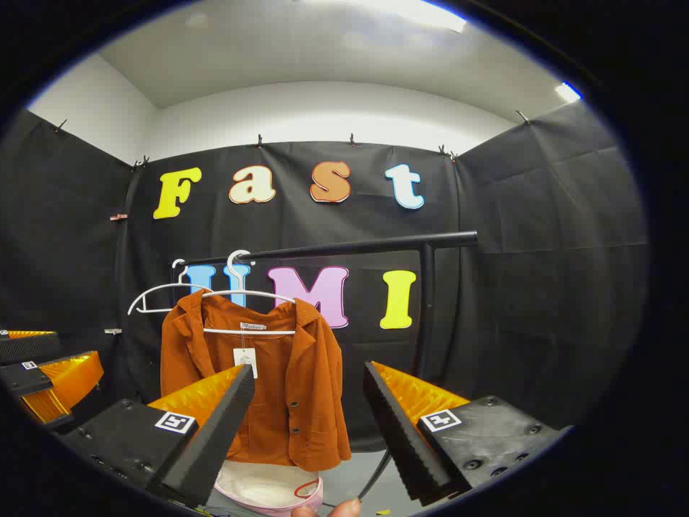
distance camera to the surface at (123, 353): 654 millimetres
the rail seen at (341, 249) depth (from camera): 322 millimetres
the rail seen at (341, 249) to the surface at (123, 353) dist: 1294 millimetres
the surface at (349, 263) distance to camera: 1038 millimetres
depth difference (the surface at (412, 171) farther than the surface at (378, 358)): 179 millimetres
